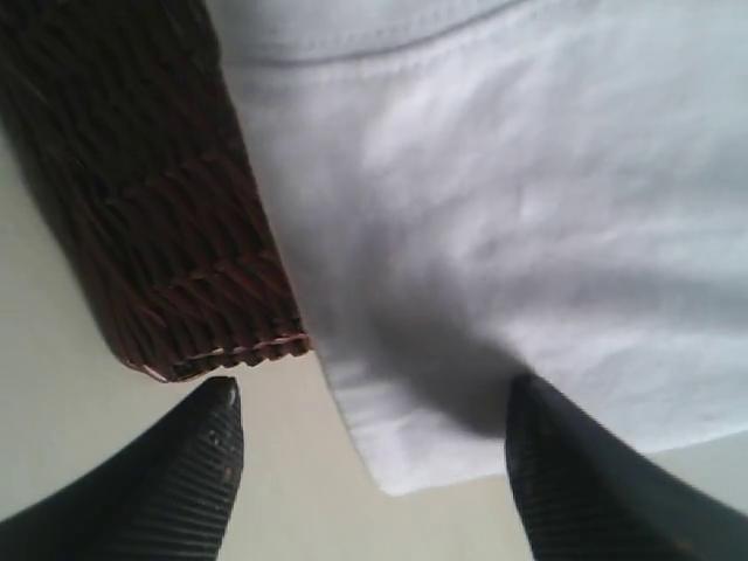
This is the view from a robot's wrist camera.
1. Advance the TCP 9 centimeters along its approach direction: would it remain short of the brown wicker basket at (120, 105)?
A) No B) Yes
B) Yes
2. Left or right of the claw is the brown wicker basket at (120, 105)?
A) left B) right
A) left
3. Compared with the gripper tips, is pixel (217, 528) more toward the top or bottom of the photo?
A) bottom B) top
A) bottom
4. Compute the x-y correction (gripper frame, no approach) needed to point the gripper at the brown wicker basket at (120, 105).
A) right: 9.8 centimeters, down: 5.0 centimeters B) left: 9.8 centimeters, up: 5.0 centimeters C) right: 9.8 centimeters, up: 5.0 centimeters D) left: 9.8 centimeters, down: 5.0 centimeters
B) left: 9.8 centimeters, up: 5.0 centimeters
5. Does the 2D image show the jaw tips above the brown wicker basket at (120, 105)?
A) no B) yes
A) no
